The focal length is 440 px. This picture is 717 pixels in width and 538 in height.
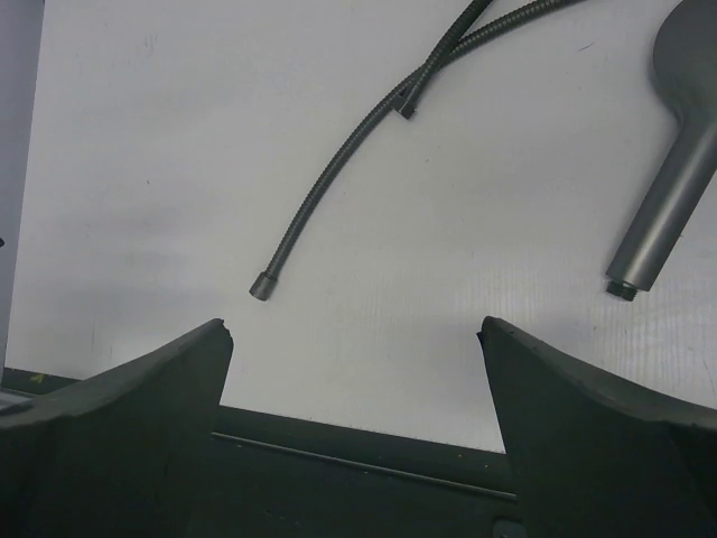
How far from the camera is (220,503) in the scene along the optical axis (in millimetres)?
475

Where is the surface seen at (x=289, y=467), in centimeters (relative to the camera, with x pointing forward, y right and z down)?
(44.4, -7.2, 19.7)

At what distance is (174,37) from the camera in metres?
0.583

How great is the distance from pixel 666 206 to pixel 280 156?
1.195ft

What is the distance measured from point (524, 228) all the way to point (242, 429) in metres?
0.356

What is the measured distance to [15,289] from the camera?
2.263 feet

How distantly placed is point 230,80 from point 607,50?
1.334 ft

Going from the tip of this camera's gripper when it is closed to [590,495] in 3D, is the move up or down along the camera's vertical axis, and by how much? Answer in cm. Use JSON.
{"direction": "down", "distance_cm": 2.3}

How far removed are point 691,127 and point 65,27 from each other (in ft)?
2.828

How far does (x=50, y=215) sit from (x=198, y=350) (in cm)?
70.5

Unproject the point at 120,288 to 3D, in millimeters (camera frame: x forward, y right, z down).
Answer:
(581, -320, 18)

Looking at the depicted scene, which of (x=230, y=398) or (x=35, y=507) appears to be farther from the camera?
(x=230, y=398)

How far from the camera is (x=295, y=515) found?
43.4 centimetres

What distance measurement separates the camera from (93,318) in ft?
1.969

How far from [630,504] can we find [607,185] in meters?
0.336

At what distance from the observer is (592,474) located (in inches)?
3.10

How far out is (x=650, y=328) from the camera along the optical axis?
0.326 m

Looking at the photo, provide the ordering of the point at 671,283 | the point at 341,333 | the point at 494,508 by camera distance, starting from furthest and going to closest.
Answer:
the point at 341,333, the point at 494,508, the point at 671,283

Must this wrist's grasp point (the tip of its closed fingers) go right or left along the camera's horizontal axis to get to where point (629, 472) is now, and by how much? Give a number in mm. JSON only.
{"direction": "right", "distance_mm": 44}

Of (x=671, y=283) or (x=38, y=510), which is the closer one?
(x=38, y=510)

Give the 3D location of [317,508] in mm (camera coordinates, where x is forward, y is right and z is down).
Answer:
(425, -41, 228)

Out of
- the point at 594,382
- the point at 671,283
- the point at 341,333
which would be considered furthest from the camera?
the point at 341,333

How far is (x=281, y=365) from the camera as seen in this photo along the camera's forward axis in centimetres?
46.1

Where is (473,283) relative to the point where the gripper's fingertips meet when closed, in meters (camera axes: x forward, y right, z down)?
(0.235, 0.101, -0.010)

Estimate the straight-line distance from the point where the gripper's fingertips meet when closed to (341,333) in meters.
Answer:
0.289

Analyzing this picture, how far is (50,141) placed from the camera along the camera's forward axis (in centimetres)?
68.5

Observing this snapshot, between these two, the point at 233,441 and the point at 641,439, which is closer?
the point at 641,439
